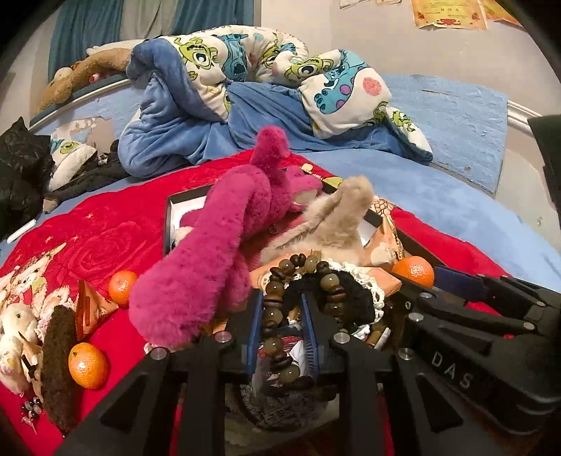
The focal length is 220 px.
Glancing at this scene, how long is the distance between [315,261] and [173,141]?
659mm

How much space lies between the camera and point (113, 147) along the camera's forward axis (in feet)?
2.504

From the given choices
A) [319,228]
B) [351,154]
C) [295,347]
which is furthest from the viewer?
[351,154]

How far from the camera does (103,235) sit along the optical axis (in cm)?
28.4

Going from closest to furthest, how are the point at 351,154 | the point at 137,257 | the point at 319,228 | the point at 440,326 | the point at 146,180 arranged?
the point at 440,326 < the point at 319,228 < the point at 137,257 < the point at 146,180 < the point at 351,154

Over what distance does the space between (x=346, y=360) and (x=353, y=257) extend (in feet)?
0.318

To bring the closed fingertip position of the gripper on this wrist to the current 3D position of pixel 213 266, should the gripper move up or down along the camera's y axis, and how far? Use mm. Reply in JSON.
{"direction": "up", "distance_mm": 23}

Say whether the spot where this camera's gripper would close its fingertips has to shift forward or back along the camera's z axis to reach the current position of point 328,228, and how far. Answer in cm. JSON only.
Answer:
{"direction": "forward", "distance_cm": 2.0}

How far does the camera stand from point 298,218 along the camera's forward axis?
259 millimetres

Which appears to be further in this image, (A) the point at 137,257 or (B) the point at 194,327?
(A) the point at 137,257

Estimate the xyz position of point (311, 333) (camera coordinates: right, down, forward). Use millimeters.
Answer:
(13, 37, 81)

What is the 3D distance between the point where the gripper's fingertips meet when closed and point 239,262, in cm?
3.3

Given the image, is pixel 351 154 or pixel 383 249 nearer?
pixel 383 249

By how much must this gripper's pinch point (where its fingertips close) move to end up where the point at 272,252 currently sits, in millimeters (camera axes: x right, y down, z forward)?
(-6, -25, 52)

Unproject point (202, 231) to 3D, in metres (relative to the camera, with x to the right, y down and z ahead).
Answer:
(-0.040, -0.005, 0.104)

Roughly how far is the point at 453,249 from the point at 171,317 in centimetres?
27.4

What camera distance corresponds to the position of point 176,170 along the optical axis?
0.615 meters

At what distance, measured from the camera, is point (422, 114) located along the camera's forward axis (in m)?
0.637

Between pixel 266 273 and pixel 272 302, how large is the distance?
0.085ft

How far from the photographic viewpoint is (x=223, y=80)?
2.005 feet

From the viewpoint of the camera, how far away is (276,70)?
2.365 ft

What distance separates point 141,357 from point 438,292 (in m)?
0.210

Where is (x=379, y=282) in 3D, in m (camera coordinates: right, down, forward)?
(0.060, 0.025, 0.119)

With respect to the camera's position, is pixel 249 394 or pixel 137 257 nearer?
pixel 249 394

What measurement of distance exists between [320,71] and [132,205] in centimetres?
81.4

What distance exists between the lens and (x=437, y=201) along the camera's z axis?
1.119ft

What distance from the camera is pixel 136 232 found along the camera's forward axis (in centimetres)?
28.5
